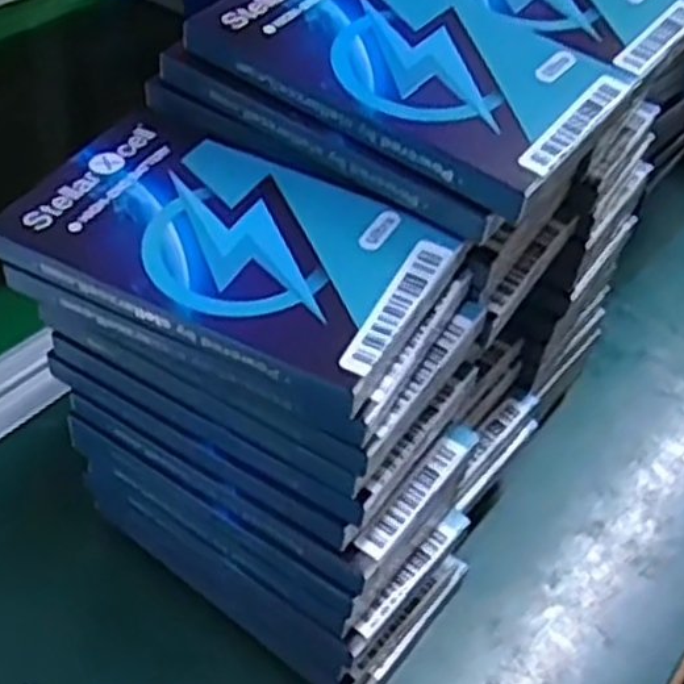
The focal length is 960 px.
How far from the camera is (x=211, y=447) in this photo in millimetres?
327

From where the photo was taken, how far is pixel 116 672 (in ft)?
1.214

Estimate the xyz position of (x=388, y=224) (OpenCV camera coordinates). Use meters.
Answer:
(0.015, -0.038, 0.310)

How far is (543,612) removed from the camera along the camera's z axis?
1.362ft

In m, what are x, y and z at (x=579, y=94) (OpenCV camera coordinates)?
(0.077, -0.080, 0.315)

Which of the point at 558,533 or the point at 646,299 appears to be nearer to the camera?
the point at 558,533

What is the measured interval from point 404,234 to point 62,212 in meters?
0.109

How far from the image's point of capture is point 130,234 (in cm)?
30.0

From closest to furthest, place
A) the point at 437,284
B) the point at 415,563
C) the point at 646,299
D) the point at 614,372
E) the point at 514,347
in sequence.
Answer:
the point at 437,284 → the point at 415,563 → the point at 514,347 → the point at 614,372 → the point at 646,299

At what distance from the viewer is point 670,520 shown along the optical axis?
0.459 m

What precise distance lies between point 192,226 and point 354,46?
0.082 m

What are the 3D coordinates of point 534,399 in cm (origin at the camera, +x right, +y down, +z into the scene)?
(8.7, 2.6, 43.4)

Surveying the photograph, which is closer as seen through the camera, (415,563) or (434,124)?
(434,124)

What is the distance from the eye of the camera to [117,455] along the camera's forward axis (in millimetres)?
363

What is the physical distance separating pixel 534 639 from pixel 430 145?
0.725 ft

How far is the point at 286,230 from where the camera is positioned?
305 millimetres

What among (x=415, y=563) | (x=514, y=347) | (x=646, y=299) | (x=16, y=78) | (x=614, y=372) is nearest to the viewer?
(x=415, y=563)

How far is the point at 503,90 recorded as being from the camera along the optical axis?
31.4cm

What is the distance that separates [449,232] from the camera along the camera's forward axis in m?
0.306

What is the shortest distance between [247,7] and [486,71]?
8.4 cm

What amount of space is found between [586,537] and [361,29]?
256mm

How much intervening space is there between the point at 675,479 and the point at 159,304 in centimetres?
30.0

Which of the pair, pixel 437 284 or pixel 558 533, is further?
pixel 558 533
